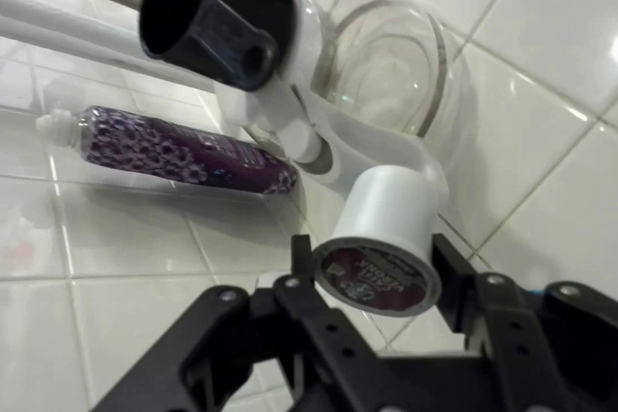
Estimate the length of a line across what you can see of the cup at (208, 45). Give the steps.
Actual span ≈ 8.5 cm
Edges: (141, 45), (289, 45)
Span in the image = 289 - 141 = 148 px
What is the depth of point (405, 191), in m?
0.159
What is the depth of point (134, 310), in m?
0.294
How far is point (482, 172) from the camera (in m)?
0.300
